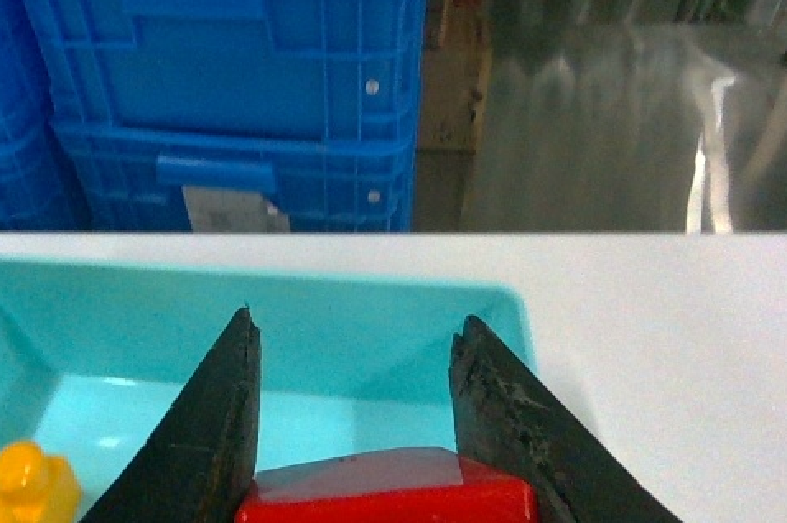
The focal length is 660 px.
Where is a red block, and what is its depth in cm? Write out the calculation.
Pixel: (410, 504)
Opposite edges: (242, 504), (535, 504)
Apparent size = 535 - 242 = 293 px
Real size ≈ 3.2 cm
Distance = focal length × real size / apparent size = 660 × 3.2 / 293 = 7.2 cm
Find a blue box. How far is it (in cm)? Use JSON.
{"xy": [66, 356], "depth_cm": 41.8}
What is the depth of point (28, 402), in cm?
41.1
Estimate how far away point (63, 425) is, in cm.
40.0
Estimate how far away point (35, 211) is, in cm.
60.9
